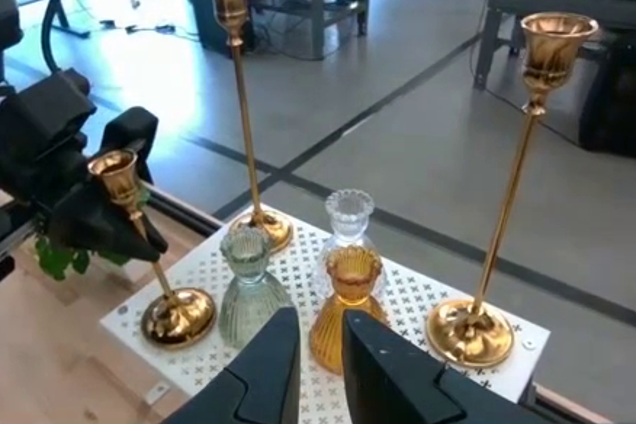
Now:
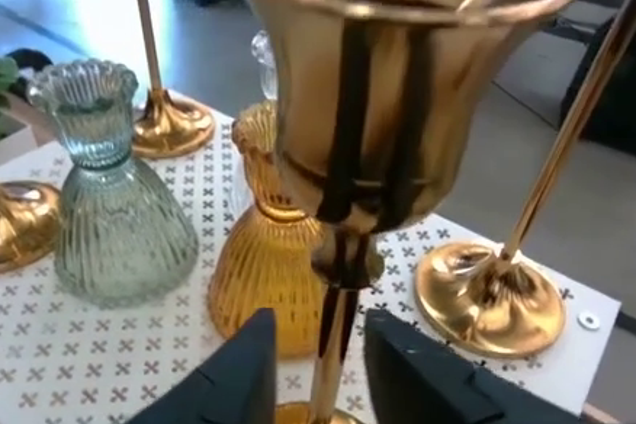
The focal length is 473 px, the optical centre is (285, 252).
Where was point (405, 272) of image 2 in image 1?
[421, 321]
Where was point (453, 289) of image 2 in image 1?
[446, 331]
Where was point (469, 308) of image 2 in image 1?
[458, 343]
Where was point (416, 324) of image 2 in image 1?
[428, 352]
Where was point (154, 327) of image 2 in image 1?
hidden
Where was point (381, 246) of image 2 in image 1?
[405, 305]
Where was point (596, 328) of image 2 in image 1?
[533, 348]
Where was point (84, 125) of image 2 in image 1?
[250, 266]
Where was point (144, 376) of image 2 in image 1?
hidden
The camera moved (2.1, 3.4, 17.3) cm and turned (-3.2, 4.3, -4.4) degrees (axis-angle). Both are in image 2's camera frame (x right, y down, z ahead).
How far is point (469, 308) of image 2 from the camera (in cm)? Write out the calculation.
Same point in image 1: (458, 343)
Lens distortion: small
With the camera's turn undone = (458, 343) rotated by (3.2, -4.3, 4.4) degrees = (411, 325)
Parallax in x = 411 - 469 = -58 px
Pixels from centre = 411 - 285 = 126 px
Depth = (focal length * move right - pixels from centre * move ahead) / parallax = (473 * 2.1 - 126 * 17.3) / (-58) = (993.3 - 2179.8) / (-58) = -1186.5 / (-58) = 20.5 cm
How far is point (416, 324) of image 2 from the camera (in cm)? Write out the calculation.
Same point in image 1: (428, 352)
Lens distortion: small
With the camera's turn undone = (428, 352) rotated by (3.2, -4.3, 4.4) degrees = (382, 332)
Parallax in x = 382 - 416 = -34 px
Pixels from centre = 382 - 285 = 97 px
Depth = (focal length * move right - pixels from centre * move ahead) / parallax = (473 * 2.1 - 97 * 17.3) / (-34) = (993.3 - 1678.1) / (-34) = -684.8 / (-34) = 20.1 cm
